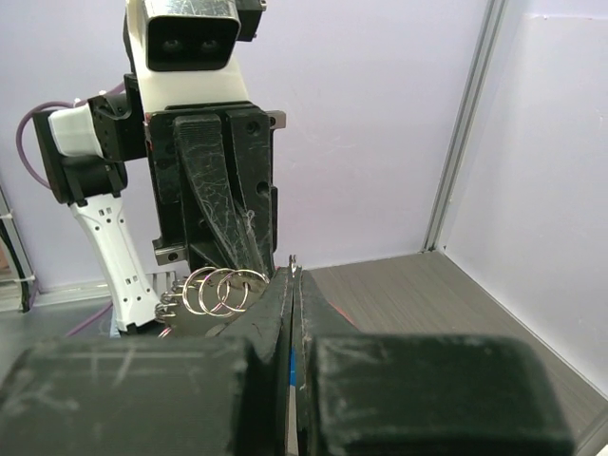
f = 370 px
What's the range from the camera to point (329, 306)? Roughly is fine. Use a full sentence. Answer: Measured from the camera, point (329, 306) is 10 cm away.
Camera-to-point (37, 325) range? Roughly is fine. Use a full sentence. Answer: In this image, the depth of point (37, 325) is roughly 72 cm.
what depth is point (363, 40) at
Roughly is fine. Use a full sentence. Answer: The camera is separated from point (363, 40) by 76 cm.
Between point (363, 40) and point (401, 214), how far is it? Roughly is fine. Use a full sentence. Answer: The real-world distance between point (401, 214) and point (363, 40) is approximately 46 cm.
